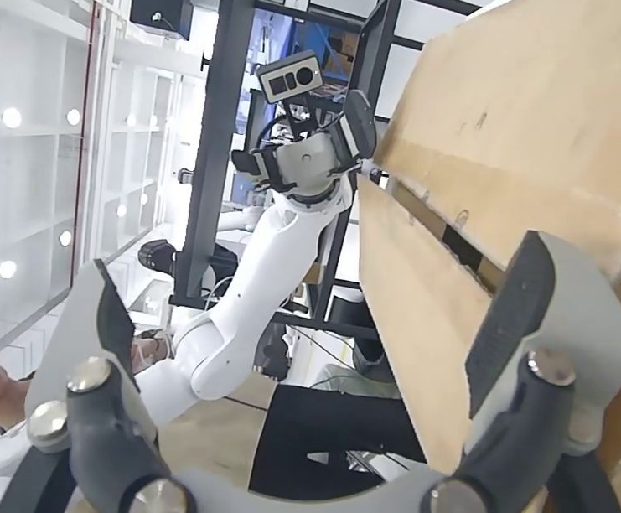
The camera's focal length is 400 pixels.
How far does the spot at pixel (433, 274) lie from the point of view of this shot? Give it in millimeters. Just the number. 205
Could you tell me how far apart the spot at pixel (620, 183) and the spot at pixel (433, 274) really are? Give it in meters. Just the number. 0.11
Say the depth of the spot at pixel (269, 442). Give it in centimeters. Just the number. 102
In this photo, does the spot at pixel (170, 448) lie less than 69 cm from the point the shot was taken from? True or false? false
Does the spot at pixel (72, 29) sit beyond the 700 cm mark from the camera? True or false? false
